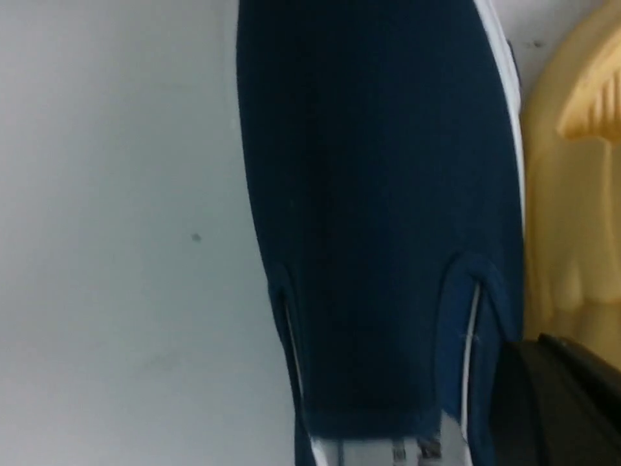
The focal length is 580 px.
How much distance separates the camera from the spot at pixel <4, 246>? 22.8 centimetres
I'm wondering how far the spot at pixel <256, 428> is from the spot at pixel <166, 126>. 12.2 centimetres
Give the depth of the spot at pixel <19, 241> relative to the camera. 22.7 centimetres
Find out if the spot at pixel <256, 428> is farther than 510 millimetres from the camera no
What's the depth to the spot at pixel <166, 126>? 22.3 centimetres
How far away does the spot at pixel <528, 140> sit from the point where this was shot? 21.0 centimetres
